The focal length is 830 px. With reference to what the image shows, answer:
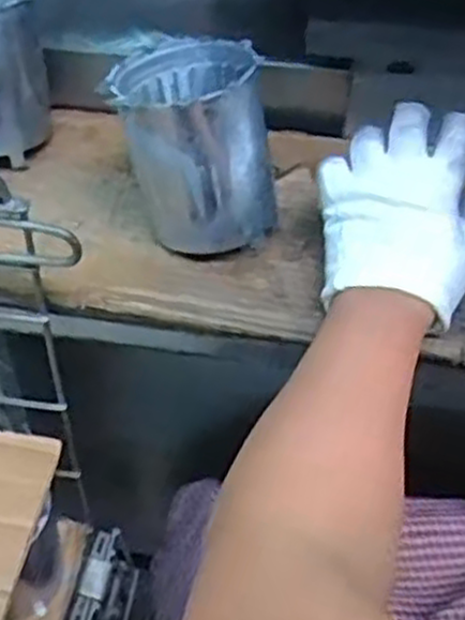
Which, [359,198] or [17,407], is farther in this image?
[17,407]

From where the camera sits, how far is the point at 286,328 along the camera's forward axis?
1.711 feet

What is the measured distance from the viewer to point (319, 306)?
0.514m

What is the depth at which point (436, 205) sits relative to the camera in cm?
50.6

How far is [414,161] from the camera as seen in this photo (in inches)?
20.08

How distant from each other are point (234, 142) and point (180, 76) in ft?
0.266

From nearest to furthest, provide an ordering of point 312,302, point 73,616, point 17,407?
point 312,302
point 17,407
point 73,616

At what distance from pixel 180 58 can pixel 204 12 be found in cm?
18.0

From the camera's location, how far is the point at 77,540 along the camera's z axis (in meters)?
0.725

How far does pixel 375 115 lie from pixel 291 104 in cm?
7.2

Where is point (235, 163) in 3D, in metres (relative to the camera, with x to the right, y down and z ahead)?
(0.002, -0.092, 0.510)

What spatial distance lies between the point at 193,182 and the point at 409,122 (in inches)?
5.53

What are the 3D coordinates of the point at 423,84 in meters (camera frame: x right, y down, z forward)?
(0.136, -0.162, 0.590)

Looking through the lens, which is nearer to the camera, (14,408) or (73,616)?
(14,408)

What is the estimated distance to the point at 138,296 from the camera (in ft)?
1.735

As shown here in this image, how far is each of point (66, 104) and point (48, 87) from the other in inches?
0.91

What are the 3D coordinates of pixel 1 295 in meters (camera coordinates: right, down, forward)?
(-0.151, -0.010, 0.532)

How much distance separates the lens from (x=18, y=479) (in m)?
0.605

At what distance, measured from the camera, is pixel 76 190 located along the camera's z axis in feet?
1.940

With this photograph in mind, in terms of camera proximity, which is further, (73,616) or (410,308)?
(73,616)

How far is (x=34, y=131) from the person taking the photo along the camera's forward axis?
628 mm

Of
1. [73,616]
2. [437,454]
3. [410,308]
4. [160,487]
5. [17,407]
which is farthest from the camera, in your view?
[160,487]

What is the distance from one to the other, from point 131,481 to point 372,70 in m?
0.557
